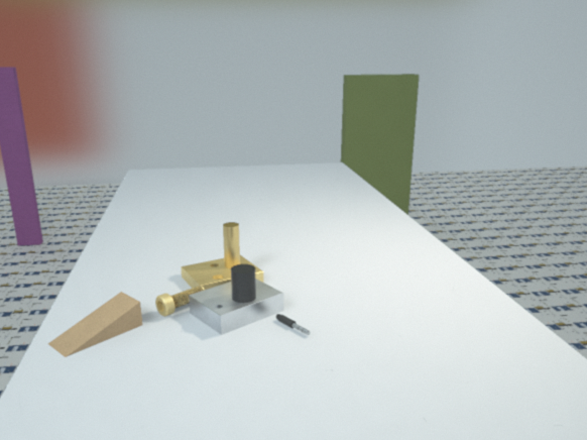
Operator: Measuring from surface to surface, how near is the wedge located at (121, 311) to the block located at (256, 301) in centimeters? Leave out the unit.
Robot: 6.8
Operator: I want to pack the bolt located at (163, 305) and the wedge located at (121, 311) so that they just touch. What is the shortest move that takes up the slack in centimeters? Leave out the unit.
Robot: 3.2
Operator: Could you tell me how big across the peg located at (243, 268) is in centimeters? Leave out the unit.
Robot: 3.4
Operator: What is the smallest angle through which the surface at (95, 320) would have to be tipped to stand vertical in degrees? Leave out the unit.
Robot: 72
